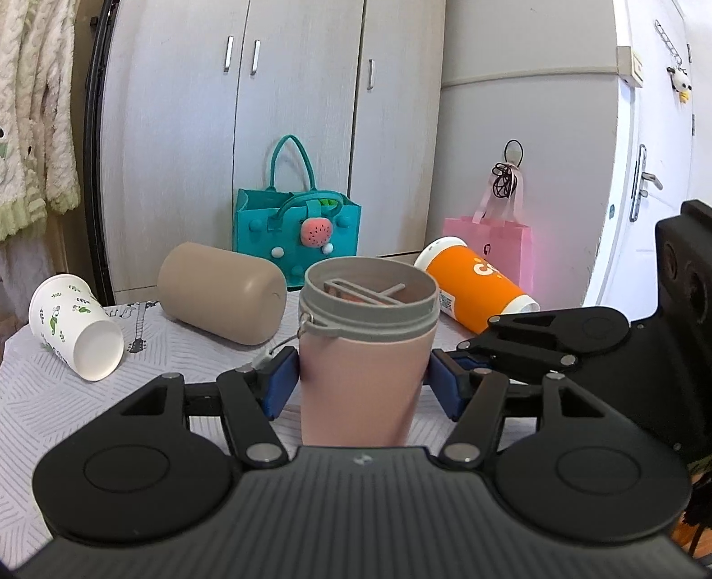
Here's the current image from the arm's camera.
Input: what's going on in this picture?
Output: a black gripper is holding a pinkish cup-like container with a grey rim over a table, with some other cups lying on their sides and a couple of bags behind.
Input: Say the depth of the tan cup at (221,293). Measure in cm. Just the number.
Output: 25.1
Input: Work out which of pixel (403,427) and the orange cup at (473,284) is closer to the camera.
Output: pixel (403,427)
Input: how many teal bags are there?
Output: just one
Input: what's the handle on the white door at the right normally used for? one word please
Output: opening
